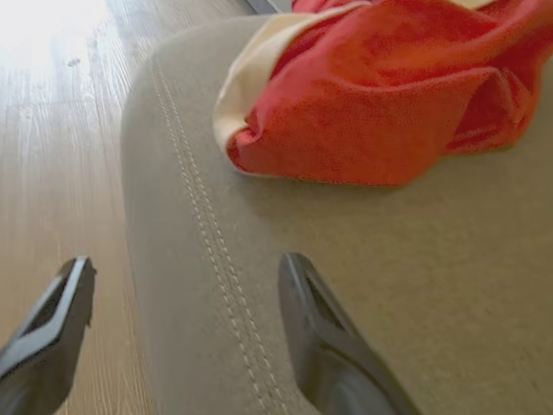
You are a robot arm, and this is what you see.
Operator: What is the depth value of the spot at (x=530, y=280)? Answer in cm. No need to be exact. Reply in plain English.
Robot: The camera sees the spot at (x=530, y=280) at a depth of 24cm.
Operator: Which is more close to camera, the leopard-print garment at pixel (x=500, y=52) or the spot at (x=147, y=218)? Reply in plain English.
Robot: I can't answer that: there isn't a leopard-print garment in the photo.
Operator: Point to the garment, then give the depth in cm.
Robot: (x=389, y=72), 25cm
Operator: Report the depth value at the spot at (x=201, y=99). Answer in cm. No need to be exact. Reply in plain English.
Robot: The depth of the spot at (x=201, y=99) is 33cm.
